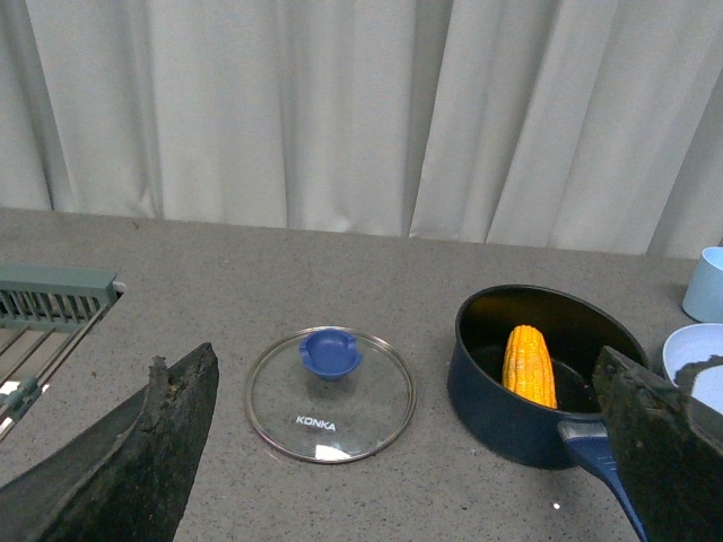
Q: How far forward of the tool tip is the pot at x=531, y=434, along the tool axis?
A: Still 175 millimeters.
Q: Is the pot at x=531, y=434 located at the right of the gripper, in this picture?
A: Yes.
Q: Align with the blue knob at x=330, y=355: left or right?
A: My answer: left.
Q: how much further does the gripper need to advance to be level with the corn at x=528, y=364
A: Roughly 247 millimeters.
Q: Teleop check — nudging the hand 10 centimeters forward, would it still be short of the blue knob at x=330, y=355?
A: Yes.
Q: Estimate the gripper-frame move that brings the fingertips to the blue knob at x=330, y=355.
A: Move 39 millimeters to the left, 215 millimeters down and 261 millimeters forward.
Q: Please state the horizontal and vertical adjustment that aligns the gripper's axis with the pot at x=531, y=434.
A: To center the pot at x=531, y=434 on the tool axis, the gripper moves 130 millimeters to the right and 228 millimeters down.
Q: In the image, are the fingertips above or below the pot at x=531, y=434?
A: The fingertips appear above the pot at x=531, y=434 in the image.
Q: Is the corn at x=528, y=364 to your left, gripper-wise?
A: No.
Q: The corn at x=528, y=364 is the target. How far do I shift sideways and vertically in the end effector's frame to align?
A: To center the corn at x=528, y=364 on the tool axis, the gripper moves 147 millimeters to the right and 215 millimeters down.
